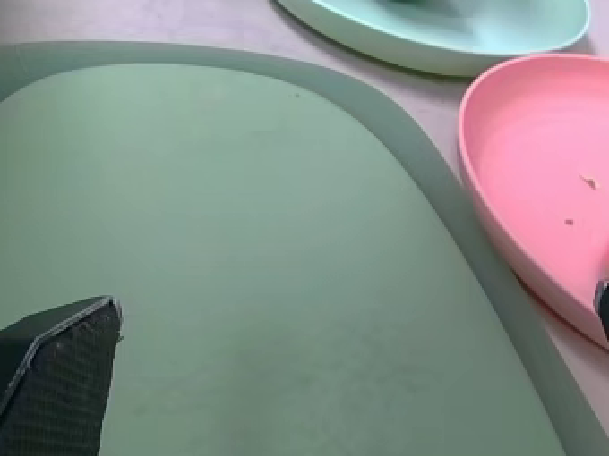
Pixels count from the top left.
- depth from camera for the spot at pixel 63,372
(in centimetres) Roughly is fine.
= 8
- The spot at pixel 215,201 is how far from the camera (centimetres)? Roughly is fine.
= 25
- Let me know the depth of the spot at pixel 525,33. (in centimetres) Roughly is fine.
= 39
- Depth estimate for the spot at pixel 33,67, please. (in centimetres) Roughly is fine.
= 28
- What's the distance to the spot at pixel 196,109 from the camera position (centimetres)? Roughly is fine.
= 28
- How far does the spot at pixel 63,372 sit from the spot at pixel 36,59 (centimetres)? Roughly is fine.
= 24
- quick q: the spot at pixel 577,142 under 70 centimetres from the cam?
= Yes.
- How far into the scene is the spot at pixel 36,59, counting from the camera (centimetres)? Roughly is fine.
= 29
